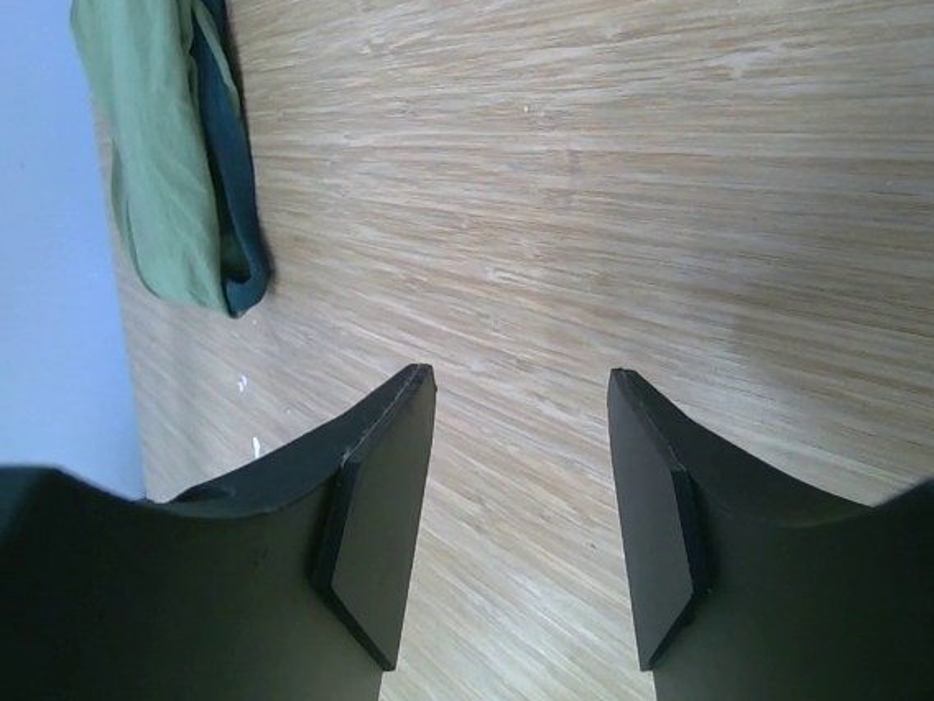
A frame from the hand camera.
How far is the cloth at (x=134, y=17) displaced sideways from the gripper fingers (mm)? 204 millimetres to the left or so.
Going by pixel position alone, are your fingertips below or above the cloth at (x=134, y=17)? The fingertips appear below the cloth at (x=134, y=17) in the camera image.
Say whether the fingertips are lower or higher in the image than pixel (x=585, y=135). The fingertips are lower in the image.
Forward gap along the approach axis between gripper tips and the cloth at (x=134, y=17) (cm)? Approx. 24.6 centimetres.
